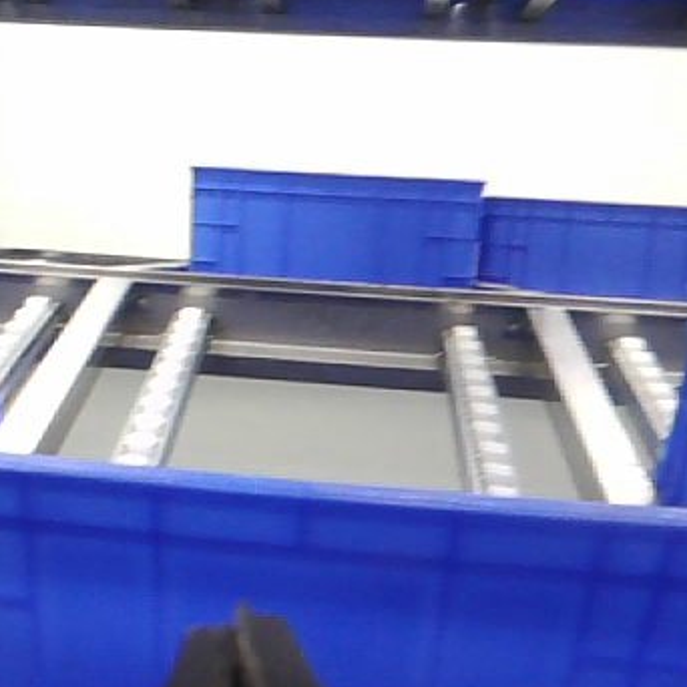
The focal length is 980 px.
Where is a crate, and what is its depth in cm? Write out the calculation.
Location: (284, 225)
Endpoints: (194, 219), (476, 235)
Apparent span = sqrt((476 - 194)^2 + (235 - 219)^2) = 282 px
True span: about 39.1 cm
Distance = focal length * true span / apparent span = 980 * 39.1 / 282 = 135.9 cm
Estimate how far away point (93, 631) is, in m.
0.50
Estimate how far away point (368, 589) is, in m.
0.46
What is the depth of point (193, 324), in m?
1.03
